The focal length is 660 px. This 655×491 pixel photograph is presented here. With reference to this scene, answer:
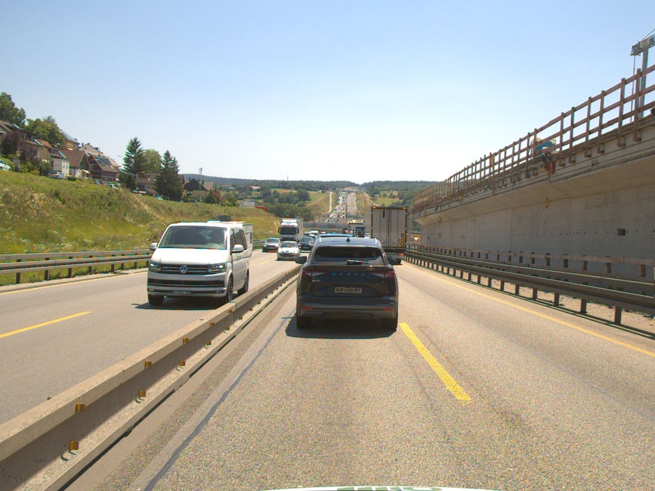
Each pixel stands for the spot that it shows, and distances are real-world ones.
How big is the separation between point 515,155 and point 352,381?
1067 inches

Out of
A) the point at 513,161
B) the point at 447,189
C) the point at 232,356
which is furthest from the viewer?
the point at 447,189

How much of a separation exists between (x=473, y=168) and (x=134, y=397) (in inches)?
1531

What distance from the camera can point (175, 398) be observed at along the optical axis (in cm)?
659

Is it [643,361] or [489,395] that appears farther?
[643,361]

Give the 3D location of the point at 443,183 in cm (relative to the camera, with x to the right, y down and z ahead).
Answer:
(974, -497, 5500)

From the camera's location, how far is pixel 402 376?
766 centimetres

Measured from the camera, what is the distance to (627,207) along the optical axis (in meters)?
21.7

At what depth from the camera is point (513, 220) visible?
1445 inches

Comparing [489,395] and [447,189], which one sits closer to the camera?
[489,395]

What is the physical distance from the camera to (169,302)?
54.0 feet

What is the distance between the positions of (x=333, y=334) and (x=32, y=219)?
4985 cm

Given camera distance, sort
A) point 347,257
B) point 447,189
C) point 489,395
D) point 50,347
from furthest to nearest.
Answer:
point 447,189
point 347,257
point 50,347
point 489,395

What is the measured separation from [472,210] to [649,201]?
2582 centimetres

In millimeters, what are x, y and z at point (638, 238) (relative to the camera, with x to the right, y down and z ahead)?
(9965, -213, 20825)

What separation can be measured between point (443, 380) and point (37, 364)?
4955 mm

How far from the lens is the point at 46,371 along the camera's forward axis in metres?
7.85

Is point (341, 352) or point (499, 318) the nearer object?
point (341, 352)

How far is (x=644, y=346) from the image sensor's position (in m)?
10.3

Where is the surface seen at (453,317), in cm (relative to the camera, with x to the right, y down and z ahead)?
(268, 146, 1395)

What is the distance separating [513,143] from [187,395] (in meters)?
28.3

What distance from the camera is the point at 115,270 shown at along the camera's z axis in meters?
30.1

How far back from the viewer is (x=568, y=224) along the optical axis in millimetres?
27780
